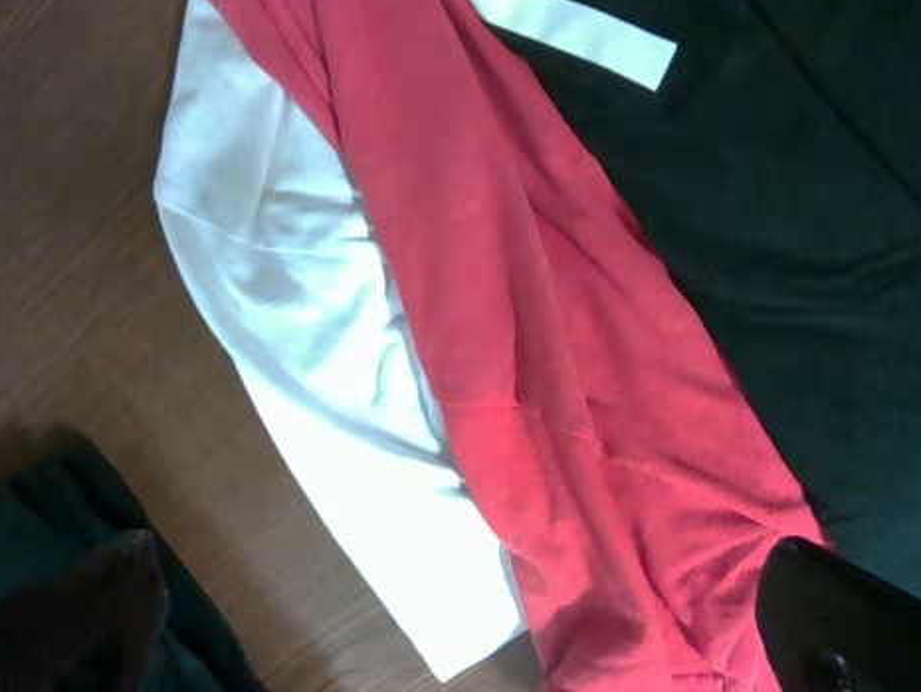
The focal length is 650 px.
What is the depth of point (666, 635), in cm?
22.1
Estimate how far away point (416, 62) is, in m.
0.212
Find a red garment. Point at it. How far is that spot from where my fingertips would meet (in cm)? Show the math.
Where the fingertips would meet: pixel (458, 569), depth ≈ 9.5 cm
Red garment: pixel (634, 490), depth ≈ 22.5 cm
Forward = object depth - fingertip depth = 22.5 - 9.5 = 13.0 cm
Right of the fingertips ≈ 6.2 cm
Down from the fingertips ≈ 2.1 cm
Total distance = sqrt(forward^2 + right^2 + down^2) = sqrt(13.0^2 + 6.2^2 + 2.1^2) = 14.6 cm
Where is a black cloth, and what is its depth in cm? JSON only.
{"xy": [850, 163], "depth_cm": 19.7}
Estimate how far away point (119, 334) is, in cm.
25.4
